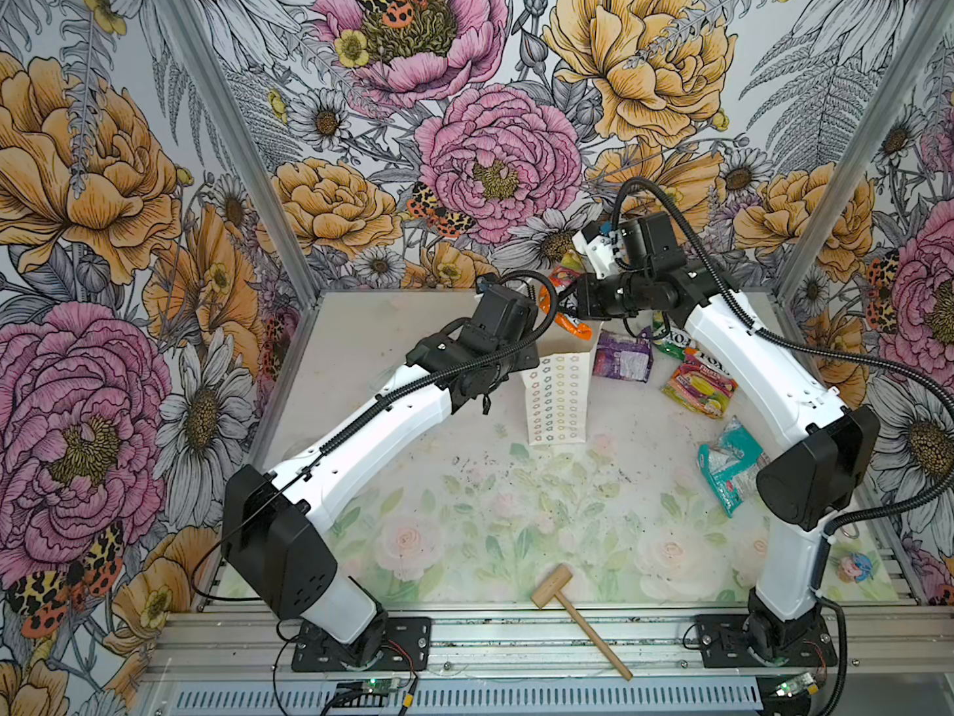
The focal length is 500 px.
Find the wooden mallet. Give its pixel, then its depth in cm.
(553, 584), 79.3 cm
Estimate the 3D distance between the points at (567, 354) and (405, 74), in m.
0.576
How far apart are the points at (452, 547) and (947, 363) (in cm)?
86.8
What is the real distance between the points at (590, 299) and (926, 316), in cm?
59.8
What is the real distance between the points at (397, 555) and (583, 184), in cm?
79.7
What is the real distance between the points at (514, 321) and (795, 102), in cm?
73.6
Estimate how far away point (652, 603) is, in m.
0.804
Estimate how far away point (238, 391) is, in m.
0.973
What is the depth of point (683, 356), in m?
1.091
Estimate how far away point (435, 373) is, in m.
0.532
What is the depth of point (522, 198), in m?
1.074
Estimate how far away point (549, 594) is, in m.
0.786
